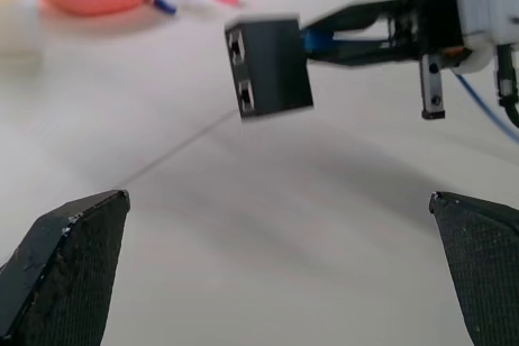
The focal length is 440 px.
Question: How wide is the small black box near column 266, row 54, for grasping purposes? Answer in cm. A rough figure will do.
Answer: 5 cm.

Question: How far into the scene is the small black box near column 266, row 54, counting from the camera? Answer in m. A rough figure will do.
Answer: 0.26 m.

